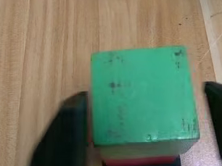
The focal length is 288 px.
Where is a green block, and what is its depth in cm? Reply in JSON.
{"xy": [142, 96], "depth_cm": 12.0}
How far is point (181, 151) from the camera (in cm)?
13.9
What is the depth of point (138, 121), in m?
0.116
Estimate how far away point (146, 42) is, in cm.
21.8
